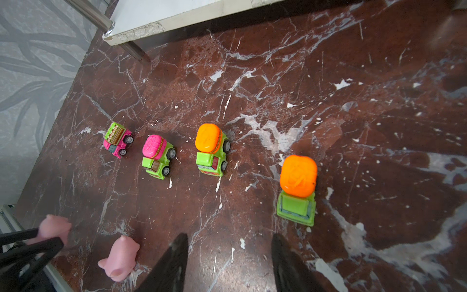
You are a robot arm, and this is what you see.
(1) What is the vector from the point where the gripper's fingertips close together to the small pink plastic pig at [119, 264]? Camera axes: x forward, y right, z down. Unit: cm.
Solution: [9.9, -12.6, 7.8]
